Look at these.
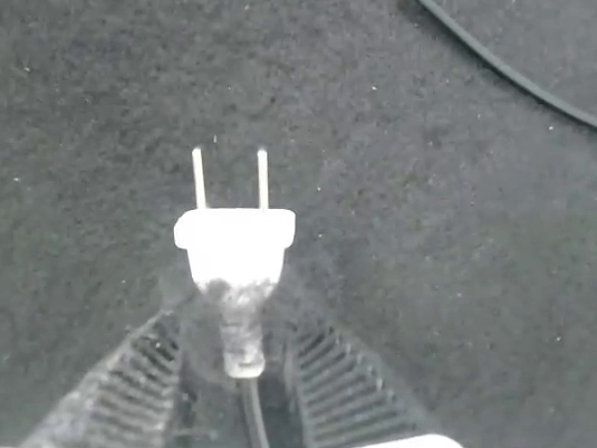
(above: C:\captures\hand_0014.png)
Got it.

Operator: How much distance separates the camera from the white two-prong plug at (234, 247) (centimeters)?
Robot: 10.7 cm
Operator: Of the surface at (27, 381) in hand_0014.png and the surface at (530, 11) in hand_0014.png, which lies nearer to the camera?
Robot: the surface at (27, 381) in hand_0014.png
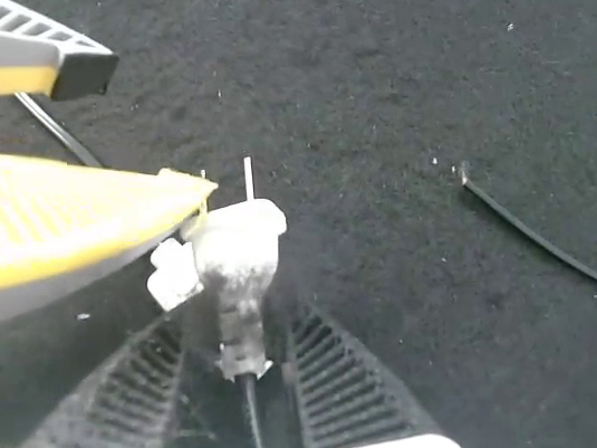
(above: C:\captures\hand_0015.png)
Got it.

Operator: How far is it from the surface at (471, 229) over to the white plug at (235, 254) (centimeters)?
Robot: 13.2 cm
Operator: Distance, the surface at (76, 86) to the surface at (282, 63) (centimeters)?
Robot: 12.0 cm
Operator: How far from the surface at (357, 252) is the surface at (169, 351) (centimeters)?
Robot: 11.3 cm
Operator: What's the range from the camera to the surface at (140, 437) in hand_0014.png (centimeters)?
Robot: 8.2 cm
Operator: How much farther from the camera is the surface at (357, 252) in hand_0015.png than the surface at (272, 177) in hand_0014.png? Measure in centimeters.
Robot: 4.2 cm
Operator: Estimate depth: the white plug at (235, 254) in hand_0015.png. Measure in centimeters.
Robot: 11.0 cm
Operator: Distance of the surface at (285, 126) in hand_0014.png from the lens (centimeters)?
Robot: 16.1 cm
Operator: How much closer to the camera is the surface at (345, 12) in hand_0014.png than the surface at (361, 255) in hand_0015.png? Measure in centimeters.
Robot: 3.5 cm
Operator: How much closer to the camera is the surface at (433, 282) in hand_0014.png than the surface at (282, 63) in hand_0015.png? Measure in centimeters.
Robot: 6.2 cm
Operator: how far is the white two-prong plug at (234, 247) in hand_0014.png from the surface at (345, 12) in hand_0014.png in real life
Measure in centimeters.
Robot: 9.9 cm
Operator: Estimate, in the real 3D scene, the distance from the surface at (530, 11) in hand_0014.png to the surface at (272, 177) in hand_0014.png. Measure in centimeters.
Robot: 10.6 cm
